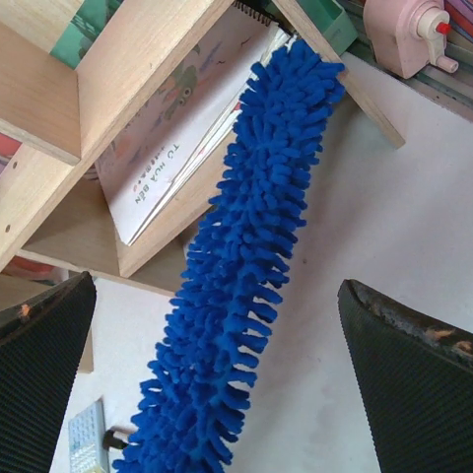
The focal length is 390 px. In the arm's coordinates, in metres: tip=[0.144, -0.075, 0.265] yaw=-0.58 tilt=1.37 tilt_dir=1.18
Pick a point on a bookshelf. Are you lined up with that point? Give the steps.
Bookshelf: pixel (3, 84)
Where the gripper would land if lowered vertically: (426, 358)
Gap right in the picture ≈ -0.176 m
Gap up in the picture ≈ 0.183 m
Picture right, in the arm's axes = (cos(yaw), sin(yaw)) = (cos(-0.58), sin(-0.58)) = (0.836, -0.548)
Picture up, in the arm's axes = (-sin(yaw), cos(yaw)) = (0.548, 0.836)
Move = gap right × picture right + gap up × picture up = -0.176 × (0.836, -0.548) + 0.183 × (0.548, 0.836) = (-0.047, 0.249) m
New position = tip + move = (0.144, -0.075) + (-0.047, 0.249) = (0.097, 0.174) m
Length of the move = √((-0.047)² + 0.249²) = 0.253 m
Lined up (within 0.02 m)? 0.253 ≥ 0.02, so no
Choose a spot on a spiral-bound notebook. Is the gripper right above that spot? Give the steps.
Spiral-bound notebook: pixel (192, 110)
Where the gripper would land if lowered vertically: (426, 358)
Gap right in the picture ≈ -0.144 m
Gap up in the picture ≈ 0.253 m
Picture right, in the arm's axes = (cos(yaw), sin(yaw)) = (cos(-0.58), sin(-0.58)) = (0.836, -0.548)
Picture up, in the arm's axes = (-sin(yaw), cos(yaw)) = (0.548, 0.836)
Move = gap right × picture right + gap up × picture up = -0.144 × (0.836, -0.548) + 0.253 × (0.548, 0.836) = (0.018, 0.290) m
New position = tip + move = (0.144, -0.075) + (0.018, 0.290) = (0.162, 0.215) m
Length of the move = √(0.018² + 0.290²) = 0.291 m
Lined up (within 0.02 m)? 0.291 ≥ 0.02, so no
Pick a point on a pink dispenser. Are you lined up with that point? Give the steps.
Pink dispenser: pixel (406, 30)
Where the gripper would land if lowered vertically: (426, 358)
Gap right in the picture ≈ 0.056 m (measured parallel to the ground, though from here the point appears left of the landing spot)
Gap up in the picture ≈ 0.300 m
Picture right, in the arm's axes = (cos(yaw), sin(yaw)) = (cos(-0.58), sin(-0.58)) = (0.836, -0.548)
Picture up, in the arm's axes = (-sin(yaw), cos(yaw)) = (0.548, 0.836)
Move = gap right × picture right + gap up × picture up = 0.056 × (0.836, -0.548) + 0.300 × (0.548, 0.836) = (0.211, 0.220) m
New position = tip + move = (0.144, -0.075) + (0.211, 0.220) = (0.355, 0.145) m
Length of the move = √(0.211² + 0.220²) = 0.305 m
Lined up (within 0.02 m)? 0.305 ≥ 0.02, so no
